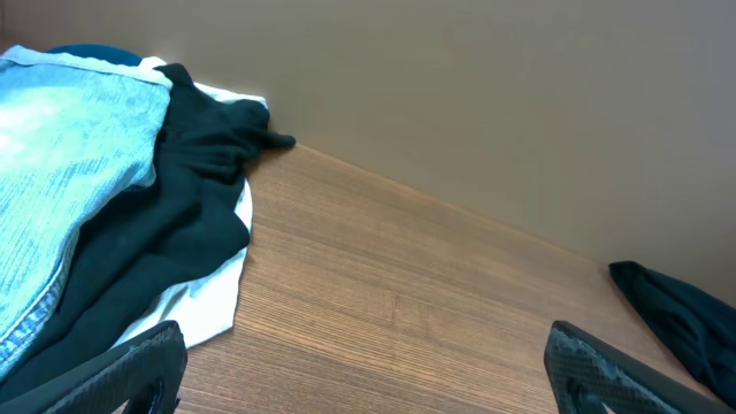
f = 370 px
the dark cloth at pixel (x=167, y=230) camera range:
0.28 m.
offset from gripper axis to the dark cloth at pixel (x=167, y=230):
Left by 0.15 m, then down by 0.07 m.
